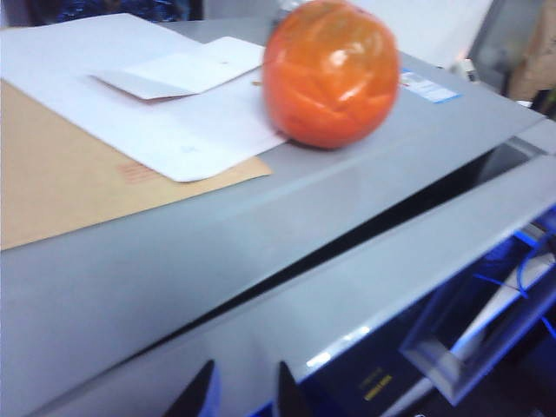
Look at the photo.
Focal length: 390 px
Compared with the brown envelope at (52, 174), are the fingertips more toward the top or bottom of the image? bottom
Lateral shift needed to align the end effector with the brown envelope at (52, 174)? 9.1 centimetres to the left
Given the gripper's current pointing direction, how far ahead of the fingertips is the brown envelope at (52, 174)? ~9.0 centimetres
